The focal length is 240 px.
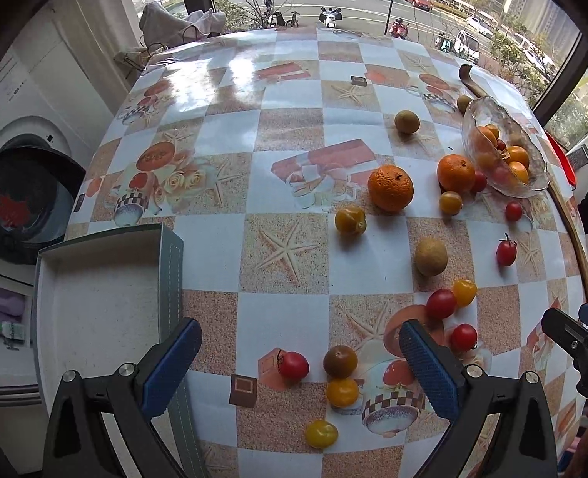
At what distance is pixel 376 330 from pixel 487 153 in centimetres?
19.2

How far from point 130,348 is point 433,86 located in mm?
475

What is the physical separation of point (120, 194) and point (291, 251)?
0.201 metres

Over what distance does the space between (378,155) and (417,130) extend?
70 mm

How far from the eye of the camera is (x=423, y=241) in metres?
0.158

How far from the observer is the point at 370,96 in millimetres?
235

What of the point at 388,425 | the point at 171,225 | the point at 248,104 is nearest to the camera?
the point at 388,425

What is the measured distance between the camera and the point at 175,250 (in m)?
0.165

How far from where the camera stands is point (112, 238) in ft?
0.534

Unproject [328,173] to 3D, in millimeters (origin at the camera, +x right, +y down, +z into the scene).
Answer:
(30, -57, 199)

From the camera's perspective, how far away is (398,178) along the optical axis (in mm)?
162

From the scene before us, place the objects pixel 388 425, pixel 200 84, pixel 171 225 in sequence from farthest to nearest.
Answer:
pixel 200 84, pixel 171 225, pixel 388 425

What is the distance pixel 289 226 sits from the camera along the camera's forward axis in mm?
185

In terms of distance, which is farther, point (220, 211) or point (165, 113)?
point (165, 113)

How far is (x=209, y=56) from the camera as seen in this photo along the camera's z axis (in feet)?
0.959

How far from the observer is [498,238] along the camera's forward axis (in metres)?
0.171

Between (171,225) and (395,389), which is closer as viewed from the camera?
(395,389)

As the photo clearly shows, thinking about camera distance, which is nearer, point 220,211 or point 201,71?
point 220,211

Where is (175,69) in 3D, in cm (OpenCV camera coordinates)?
(-20.3, -29.4, 29.2)

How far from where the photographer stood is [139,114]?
256 millimetres

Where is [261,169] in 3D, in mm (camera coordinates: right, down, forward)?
(-28, -61, 203)

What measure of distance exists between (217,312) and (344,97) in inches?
10.05

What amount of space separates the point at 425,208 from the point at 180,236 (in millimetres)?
213
